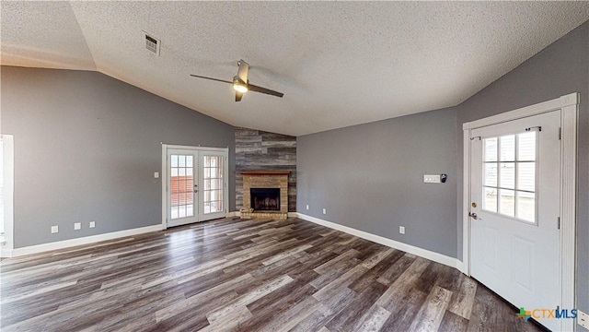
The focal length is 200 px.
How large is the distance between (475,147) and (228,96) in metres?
3.94

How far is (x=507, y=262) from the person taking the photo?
2.15 metres

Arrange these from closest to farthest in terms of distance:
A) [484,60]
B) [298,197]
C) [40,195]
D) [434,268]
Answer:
1. [484,60]
2. [434,268]
3. [40,195]
4. [298,197]

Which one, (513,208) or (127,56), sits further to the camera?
(127,56)

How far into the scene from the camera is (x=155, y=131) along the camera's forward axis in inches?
178

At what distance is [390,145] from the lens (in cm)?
366

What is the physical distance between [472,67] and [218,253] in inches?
165

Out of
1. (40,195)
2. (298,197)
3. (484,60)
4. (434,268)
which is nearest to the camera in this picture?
(484,60)

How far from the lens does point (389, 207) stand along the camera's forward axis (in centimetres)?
369

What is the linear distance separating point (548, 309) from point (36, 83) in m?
7.42

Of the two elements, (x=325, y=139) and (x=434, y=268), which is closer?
(x=434, y=268)

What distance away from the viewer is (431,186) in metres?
3.14

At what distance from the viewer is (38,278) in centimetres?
256

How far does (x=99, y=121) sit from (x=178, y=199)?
2.19 metres

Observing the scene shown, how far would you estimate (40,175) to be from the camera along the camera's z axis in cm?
339

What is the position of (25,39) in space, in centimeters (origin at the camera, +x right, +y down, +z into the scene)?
(-363, -171, 264)

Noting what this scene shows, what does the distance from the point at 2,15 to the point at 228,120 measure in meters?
3.49

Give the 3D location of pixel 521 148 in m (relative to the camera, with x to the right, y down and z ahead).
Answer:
(2.32, -0.18, 2.01)

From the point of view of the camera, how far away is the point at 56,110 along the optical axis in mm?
3512

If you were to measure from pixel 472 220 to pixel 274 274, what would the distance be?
2.74 m

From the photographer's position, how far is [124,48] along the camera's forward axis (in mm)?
2791

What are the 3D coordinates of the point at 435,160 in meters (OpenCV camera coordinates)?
(2.23, -0.08, 3.09)
